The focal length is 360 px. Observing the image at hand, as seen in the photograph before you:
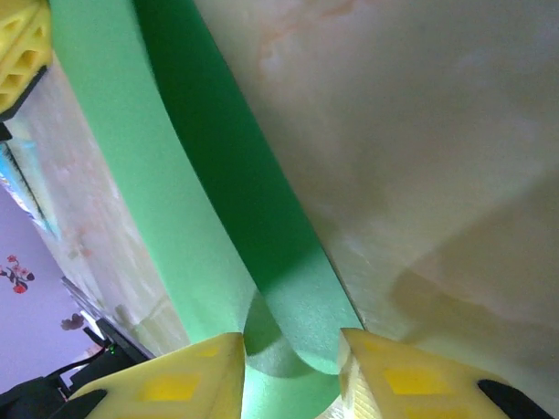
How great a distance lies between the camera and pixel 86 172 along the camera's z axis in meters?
0.21

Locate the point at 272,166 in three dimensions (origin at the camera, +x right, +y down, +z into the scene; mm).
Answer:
(-2, -10, 86)

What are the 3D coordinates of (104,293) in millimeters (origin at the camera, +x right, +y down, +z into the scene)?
(-184, 88, 374)

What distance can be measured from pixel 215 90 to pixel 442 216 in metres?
0.06

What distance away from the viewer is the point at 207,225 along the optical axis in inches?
4.76

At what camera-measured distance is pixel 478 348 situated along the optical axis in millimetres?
70

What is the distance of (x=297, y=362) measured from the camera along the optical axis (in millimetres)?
119

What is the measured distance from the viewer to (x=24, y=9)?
0.12 metres

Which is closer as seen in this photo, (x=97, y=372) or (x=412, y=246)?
(x=412, y=246)

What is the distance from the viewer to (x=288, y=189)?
0.284ft

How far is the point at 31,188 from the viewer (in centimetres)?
38.4

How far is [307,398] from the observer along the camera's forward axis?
12.6 cm

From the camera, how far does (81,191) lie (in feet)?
0.77

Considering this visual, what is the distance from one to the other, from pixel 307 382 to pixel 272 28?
0.11 meters

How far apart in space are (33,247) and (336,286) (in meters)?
0.70

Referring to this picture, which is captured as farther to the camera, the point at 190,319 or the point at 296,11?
the point at 190,319

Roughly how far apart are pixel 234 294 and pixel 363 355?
0.220 feet

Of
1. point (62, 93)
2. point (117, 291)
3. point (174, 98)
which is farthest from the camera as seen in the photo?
point (117, 291)

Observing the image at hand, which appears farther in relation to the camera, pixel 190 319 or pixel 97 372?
pixel 97 372

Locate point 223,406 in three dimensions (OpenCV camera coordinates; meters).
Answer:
(-0.011, 0.038, 0.068)

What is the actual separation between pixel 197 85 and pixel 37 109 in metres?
0.18

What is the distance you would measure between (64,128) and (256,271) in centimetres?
15.2

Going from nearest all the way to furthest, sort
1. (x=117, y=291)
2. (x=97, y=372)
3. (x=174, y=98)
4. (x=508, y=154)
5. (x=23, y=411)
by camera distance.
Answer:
(x=508, y=154) → (x=174, y=98) → (x=117, y=291) → (x=23, y=411) → (x=97, y=372)
